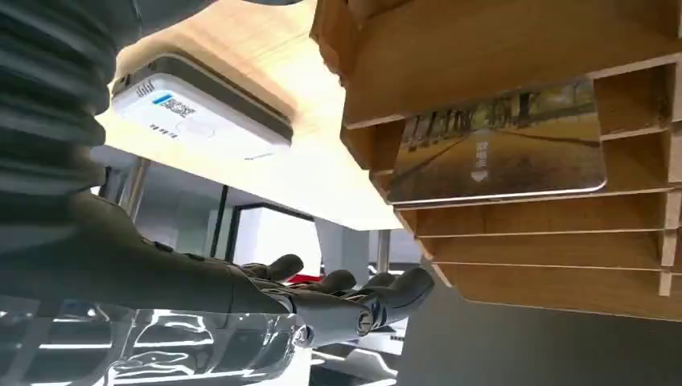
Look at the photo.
glossy landscape-print card position in the image: (500, 145)
pixel of the reader: (197, 112)
the spot at (499, 250) camera range: 170 mm
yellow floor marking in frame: No
measured depth of the spot at (223, 48): 212 mm
